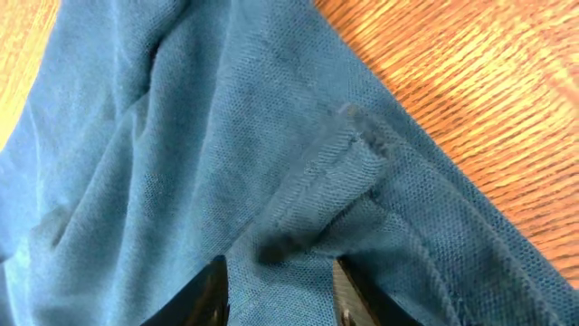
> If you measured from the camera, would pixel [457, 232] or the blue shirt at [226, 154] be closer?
pixel [457, 232]
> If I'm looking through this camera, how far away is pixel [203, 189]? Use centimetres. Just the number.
11.7
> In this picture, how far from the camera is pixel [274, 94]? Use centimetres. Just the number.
10.1
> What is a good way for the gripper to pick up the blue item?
Pinch a raised part and lift gently.
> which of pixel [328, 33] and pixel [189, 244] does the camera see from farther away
pixel [189, 244]
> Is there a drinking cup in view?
No, there is no drinking cup in view.
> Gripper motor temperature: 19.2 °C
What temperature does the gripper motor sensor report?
The gripper motor sensor reports 19.2 °C.
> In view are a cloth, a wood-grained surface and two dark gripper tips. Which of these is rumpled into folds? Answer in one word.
Cloth
